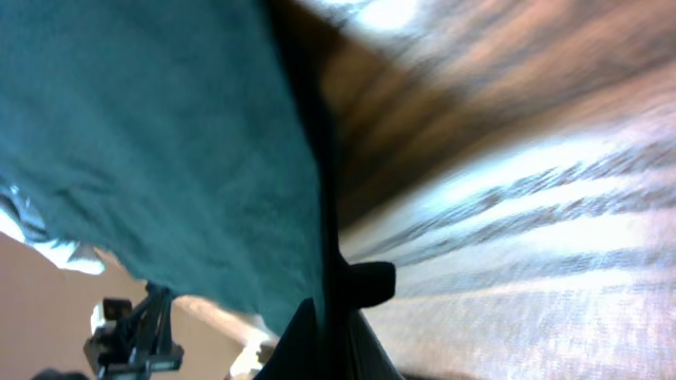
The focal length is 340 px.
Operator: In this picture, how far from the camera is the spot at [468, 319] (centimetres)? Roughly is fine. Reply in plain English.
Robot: The distance from the camera to the spot at [468, 319] is 13 cm.
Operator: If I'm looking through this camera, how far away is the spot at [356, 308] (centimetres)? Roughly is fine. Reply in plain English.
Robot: The distance between the lens and the spot at [356, 308] is 9 cm.
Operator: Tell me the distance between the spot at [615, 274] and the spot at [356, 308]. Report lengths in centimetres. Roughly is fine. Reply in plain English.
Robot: A straight line from the spot at [615, 274] to the spot at [356, 308] would be 6 cm long.
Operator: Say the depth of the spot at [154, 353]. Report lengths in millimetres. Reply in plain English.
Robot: The spot at [154, 353] lies at roughly 414 mm from the camera.
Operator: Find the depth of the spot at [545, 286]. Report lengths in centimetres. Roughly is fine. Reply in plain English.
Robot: The spot at [545, 286] lies at roughly 9 cm from the camera.
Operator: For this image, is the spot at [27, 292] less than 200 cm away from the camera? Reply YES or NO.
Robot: YES
